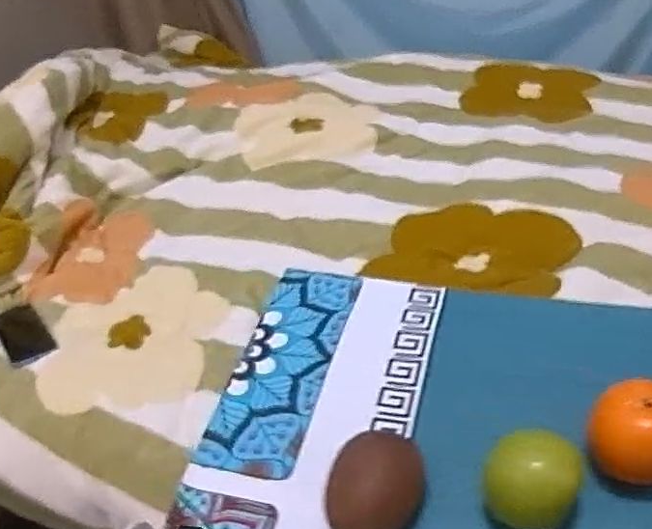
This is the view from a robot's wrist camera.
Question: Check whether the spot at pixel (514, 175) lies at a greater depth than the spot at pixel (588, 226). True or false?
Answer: true

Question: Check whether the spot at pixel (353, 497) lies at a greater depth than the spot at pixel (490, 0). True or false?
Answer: false

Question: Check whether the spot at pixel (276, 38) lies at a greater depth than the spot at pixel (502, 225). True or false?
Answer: true

